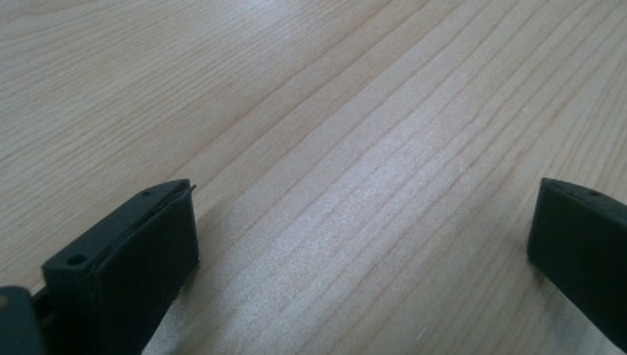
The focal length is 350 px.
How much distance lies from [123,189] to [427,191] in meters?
0.092

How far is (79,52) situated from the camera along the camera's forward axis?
0.132 m

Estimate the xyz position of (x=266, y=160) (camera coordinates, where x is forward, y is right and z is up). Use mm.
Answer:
(109, -14, 5)

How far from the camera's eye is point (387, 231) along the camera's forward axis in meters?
0.098

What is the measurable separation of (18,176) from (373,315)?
0.374ft

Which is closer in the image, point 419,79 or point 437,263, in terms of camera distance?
point 437,263

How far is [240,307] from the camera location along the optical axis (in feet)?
0.298

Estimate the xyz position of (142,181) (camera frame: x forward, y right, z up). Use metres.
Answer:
(0.107, -0.052, -0.001)

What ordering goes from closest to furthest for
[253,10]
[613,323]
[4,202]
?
1. [613,323]
2. [4,202]
3. [253,10]

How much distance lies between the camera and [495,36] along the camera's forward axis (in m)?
0.130

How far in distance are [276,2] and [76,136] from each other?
8.9cm

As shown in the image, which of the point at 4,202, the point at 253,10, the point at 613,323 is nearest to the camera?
the point at 613,323

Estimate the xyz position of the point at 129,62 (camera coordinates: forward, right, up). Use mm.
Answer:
(129, -68, 43)

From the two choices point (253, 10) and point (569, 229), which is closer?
point (569, 229)

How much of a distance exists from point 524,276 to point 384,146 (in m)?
0.053

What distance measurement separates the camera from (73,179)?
4.27 inches

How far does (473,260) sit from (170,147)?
9.7 centimetres

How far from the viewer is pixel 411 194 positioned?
10.3 centimetres

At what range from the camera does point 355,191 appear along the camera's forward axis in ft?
0.341

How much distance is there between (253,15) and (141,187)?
0.080 meters

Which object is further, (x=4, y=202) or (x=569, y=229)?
(x=4, y=202)

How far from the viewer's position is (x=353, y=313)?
0.089m

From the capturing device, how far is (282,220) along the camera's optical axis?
0.101m
